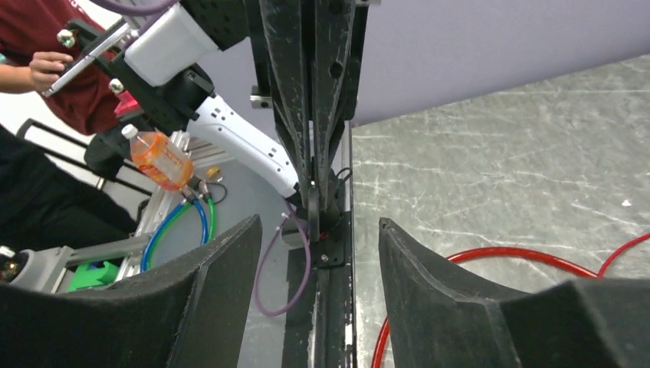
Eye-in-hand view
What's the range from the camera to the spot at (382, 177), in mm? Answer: 700 millimetres
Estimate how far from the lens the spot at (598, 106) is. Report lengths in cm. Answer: 62.1 centimetres
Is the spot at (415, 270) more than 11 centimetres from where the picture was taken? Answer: no
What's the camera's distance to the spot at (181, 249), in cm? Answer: 76.3 centimetres
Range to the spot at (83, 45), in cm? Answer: 115.0 centimetres
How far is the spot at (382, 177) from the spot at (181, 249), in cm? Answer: 48.6 centimetres
